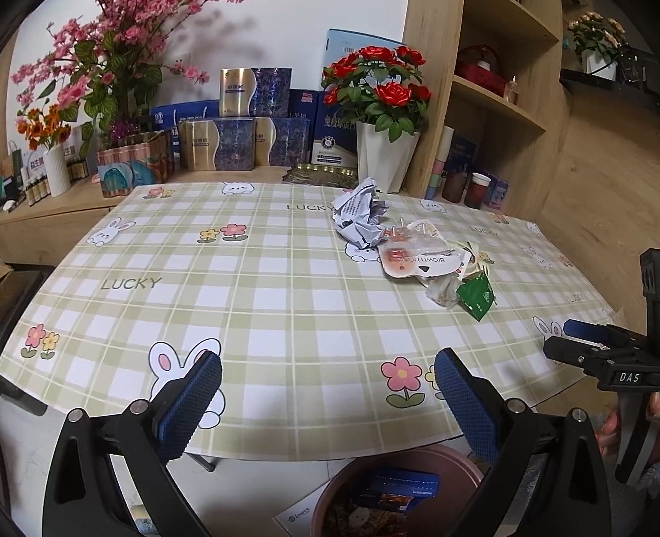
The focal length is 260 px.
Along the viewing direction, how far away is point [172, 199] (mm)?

466 millimetres

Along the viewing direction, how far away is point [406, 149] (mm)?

622 millimetres

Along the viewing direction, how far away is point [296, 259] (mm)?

353 millimetres

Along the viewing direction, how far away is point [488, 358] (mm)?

251 millimetres

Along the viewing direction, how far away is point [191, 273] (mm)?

298 millimetres

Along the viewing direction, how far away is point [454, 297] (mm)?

307 millimetres

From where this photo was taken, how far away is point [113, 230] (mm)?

353 millimetres

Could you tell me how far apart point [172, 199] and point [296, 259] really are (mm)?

333 millimetres

